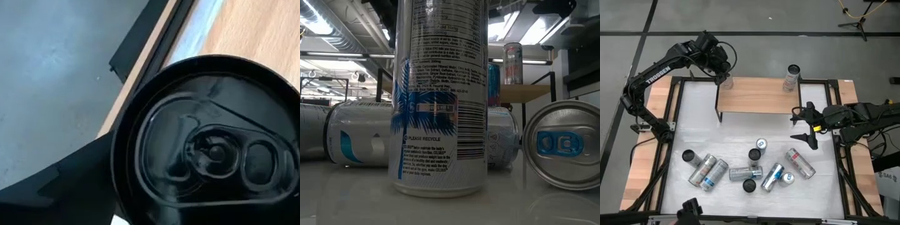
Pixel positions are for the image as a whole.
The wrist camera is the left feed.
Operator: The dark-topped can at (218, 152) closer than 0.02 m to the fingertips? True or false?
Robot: false
